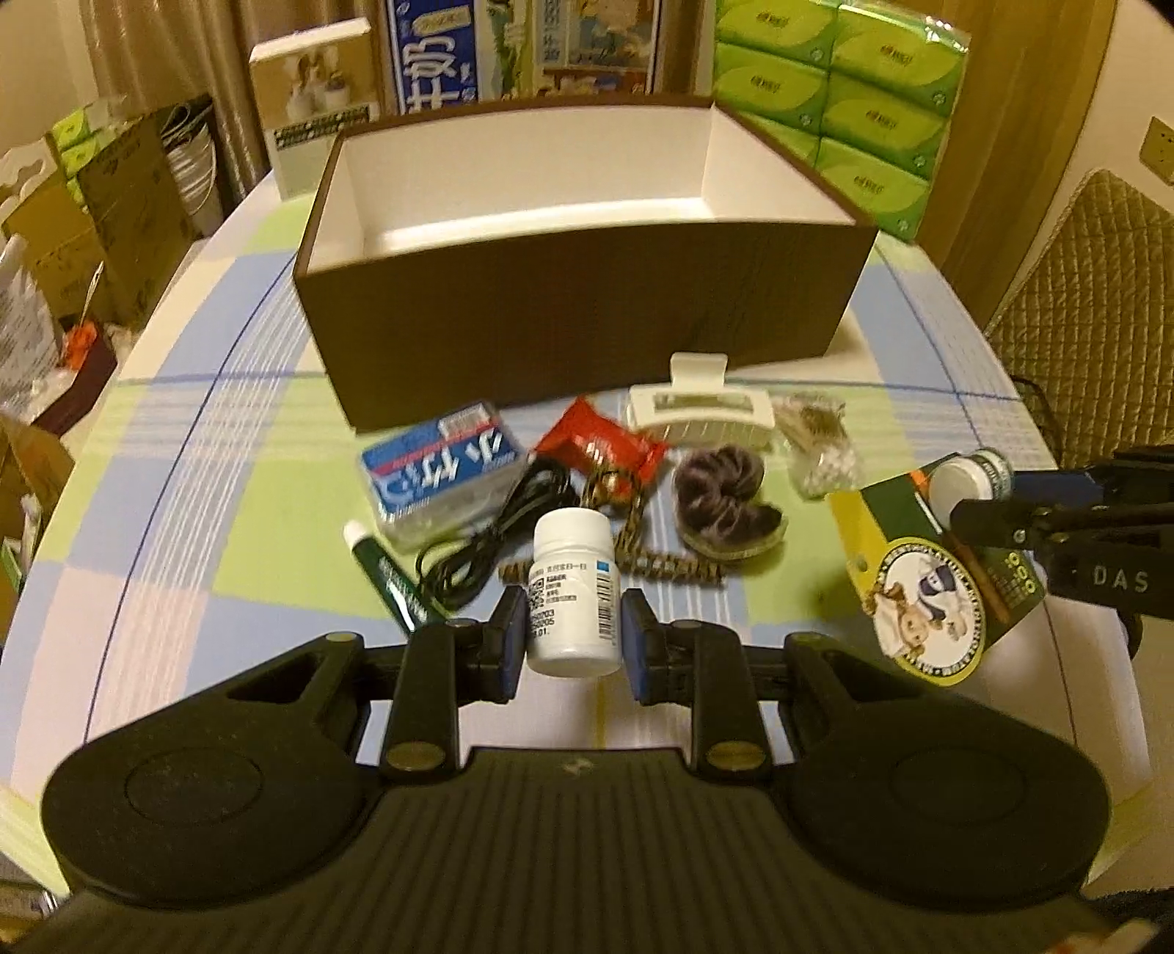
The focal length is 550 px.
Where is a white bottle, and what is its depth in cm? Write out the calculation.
Location: (572, 574)
Endpoints: (529, 592), (618, 592)
Apparent size = 618 - 529 = 89 px
Actual size ≈ 2.4 cm
Distance from the camera = focal length × actual size / apparent size = 550 × 2.4 / 89 = 14.8 cm
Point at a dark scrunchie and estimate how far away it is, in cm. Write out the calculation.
Location: (715, 485)
Endpoints: (705, 450), (741, 546)
Apparent size = √((741 - 705)² + (546 - 450)²) = 103 px
Actual size ≈ 5.3 cm
Distance from the camera = focal length × actual size / apparent size = 550 × 5.3 / 103 = 28.3 cm
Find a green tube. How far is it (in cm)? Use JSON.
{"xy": [393, 584], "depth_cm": 26.2}
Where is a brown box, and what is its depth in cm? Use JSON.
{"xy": [507, 253], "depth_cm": 25.2}
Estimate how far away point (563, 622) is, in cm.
13.9
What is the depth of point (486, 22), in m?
0.412
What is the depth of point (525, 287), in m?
0.272
